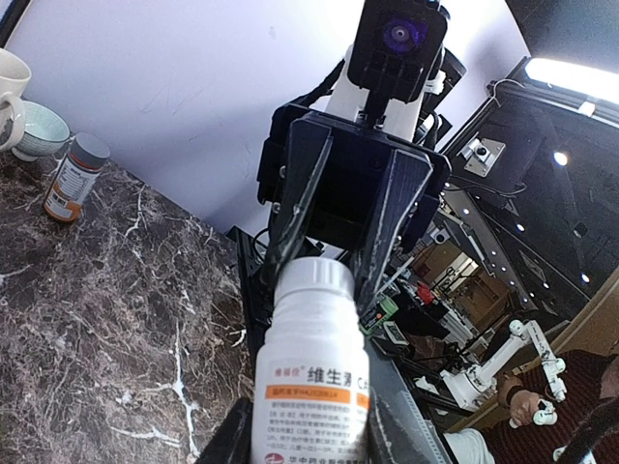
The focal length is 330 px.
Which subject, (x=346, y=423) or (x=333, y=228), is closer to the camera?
(x=346, y=423)

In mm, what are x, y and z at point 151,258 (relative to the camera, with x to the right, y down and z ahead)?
(-218, 36, 449)

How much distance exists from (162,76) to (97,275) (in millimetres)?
436

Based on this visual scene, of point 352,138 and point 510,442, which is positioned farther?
point 510,442

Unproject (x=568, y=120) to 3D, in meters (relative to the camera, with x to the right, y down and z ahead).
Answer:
(0.583, -0.247, 0.532)

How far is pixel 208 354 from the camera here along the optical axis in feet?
1.28

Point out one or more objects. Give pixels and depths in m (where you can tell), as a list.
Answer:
- amber bottle [73,178]: 0.322 m
- white bottle [314,378]: 0.074 m
- pale bowl [39,130]
- white mug [11,87]

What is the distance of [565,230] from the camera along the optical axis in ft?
11.09

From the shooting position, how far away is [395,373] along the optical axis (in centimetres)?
77.5

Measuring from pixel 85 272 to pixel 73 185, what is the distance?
0.10 m

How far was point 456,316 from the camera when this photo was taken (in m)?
4.33

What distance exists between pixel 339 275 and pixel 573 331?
1.54 metres

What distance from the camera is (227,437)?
6.7cm

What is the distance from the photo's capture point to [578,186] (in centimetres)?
279.0

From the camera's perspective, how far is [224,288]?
0.54 metres

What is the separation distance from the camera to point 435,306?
3798mm

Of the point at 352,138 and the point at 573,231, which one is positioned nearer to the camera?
the point at 352,138

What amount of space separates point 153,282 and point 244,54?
47.1 cm
